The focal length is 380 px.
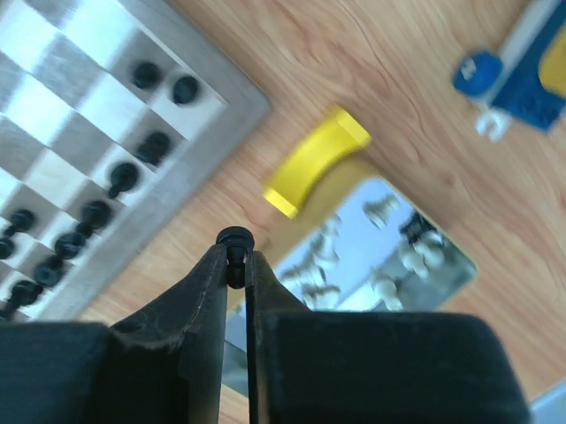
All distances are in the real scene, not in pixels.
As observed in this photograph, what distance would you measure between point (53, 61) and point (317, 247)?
0.206m

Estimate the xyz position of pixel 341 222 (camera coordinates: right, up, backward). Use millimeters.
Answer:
(44, -8, -291)

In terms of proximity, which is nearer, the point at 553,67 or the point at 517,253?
the point at 553,67

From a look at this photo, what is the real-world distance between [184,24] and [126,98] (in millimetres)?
54

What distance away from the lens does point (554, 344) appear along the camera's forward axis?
374 mm

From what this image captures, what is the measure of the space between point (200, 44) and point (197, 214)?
119 mm

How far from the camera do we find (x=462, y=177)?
0.290 metres

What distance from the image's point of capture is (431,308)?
0.282 m

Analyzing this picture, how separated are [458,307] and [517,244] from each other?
0.072 m

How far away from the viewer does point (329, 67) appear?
0.810ft

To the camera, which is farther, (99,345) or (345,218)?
(345,218)

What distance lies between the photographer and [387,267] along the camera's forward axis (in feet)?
1.024

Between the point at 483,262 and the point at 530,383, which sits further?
the point at 530,383

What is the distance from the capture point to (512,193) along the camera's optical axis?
302 mm

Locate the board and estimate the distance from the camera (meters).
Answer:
[229,101], 0.223 meters

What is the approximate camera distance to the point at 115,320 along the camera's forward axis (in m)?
0.308

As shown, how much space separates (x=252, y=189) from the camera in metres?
0.275

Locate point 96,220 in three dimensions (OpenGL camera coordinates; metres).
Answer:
(-0.121, -0.005, -0.237)

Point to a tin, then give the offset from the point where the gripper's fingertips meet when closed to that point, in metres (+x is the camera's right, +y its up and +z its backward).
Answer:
(354, 266), offset (0.074, -0.026, -0.160)
